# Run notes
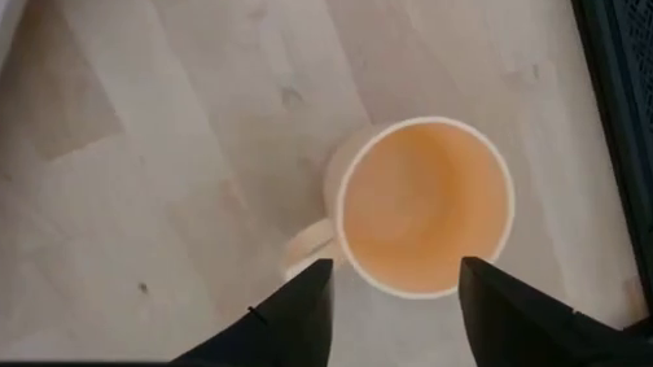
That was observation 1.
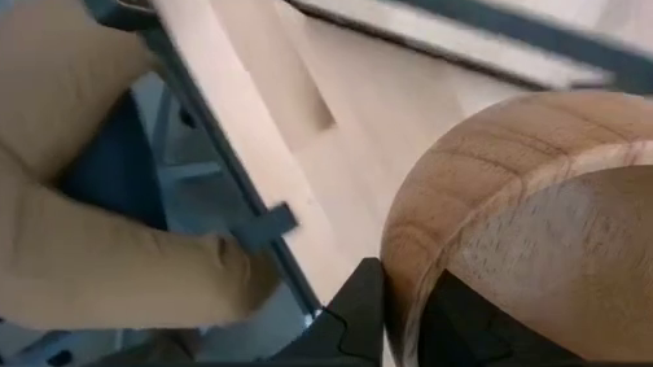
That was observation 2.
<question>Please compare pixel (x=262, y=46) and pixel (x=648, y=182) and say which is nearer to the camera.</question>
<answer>Pixel (x=648, y=182) is the nearer one.</answer>
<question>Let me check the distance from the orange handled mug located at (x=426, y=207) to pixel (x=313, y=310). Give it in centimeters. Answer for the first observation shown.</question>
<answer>Roughly 21 cm in a straight line.</answer>
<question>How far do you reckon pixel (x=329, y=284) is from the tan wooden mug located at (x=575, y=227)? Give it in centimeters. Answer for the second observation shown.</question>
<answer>Estimated: 27 cm.</answer>
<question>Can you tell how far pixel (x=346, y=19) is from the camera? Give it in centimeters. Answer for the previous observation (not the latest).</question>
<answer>Maybe 26 cm.</answer>
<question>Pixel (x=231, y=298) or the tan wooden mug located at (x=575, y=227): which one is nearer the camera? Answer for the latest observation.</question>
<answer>The tan wooden mug located at (x=575, y=227) sits closer.</answer>
